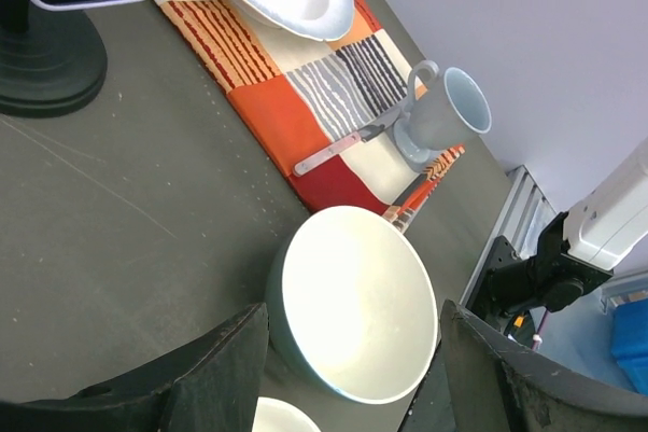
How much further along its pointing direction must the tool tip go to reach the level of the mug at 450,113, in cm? 34.8
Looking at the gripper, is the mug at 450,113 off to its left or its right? right
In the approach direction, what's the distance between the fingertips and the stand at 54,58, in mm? 209
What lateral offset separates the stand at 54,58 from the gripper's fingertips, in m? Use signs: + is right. -0.208
